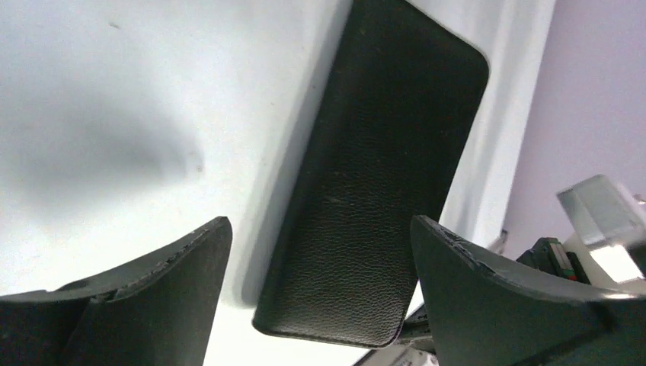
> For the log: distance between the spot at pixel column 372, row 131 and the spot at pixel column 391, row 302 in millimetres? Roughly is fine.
116
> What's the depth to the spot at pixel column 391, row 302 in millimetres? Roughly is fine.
223
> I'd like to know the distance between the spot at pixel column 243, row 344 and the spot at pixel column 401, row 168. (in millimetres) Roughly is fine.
154
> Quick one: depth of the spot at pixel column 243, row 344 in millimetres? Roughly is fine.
211
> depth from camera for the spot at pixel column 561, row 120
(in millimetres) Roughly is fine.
635
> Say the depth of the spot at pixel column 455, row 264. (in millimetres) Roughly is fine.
101
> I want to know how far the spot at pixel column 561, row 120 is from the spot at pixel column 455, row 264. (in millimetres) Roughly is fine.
696
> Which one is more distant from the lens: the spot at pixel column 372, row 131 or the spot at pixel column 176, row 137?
spot at pixel column 372, row 131
